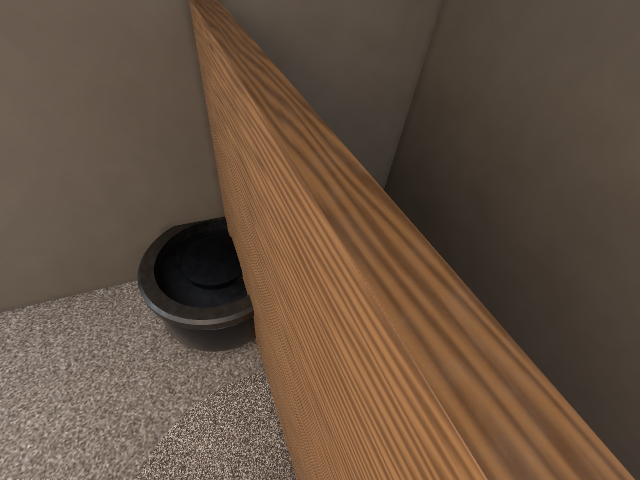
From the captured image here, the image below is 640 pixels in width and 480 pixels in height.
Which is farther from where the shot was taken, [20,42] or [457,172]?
[457,172]

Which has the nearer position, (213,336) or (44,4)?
(44,4)

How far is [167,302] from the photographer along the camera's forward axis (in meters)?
1.803

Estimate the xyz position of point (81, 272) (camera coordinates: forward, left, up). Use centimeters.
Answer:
(220.0, 171.8, -23.4)

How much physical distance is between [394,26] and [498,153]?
0.985 m

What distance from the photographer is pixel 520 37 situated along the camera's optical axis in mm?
1496

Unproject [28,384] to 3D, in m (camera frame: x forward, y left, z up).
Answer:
(1.878, 1.793, -0.889)

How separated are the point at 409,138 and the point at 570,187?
1.199 metres

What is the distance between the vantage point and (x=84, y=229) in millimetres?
1978

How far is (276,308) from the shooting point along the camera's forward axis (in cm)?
102.2

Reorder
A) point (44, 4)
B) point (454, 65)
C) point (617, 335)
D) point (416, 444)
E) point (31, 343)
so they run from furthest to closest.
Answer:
point (31, 343)
point (454, 65)
point (617, 335)
point (44, 4)
point (416, 444)

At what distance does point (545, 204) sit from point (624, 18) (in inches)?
30.36

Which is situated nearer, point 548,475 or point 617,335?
point 548,475

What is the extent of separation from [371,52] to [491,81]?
0.725 metres

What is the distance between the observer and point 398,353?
325 millimetres

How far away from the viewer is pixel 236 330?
6.401 feet

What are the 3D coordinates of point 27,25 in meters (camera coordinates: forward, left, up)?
(1.257, 1.204, 0.883)

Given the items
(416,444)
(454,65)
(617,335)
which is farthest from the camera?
(454,65)

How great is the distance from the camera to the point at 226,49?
90.4 cm

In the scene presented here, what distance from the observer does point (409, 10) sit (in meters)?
1.816

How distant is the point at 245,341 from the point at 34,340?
1.413 metres

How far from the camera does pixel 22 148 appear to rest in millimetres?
1544

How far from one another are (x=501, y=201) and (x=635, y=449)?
1.325 metres
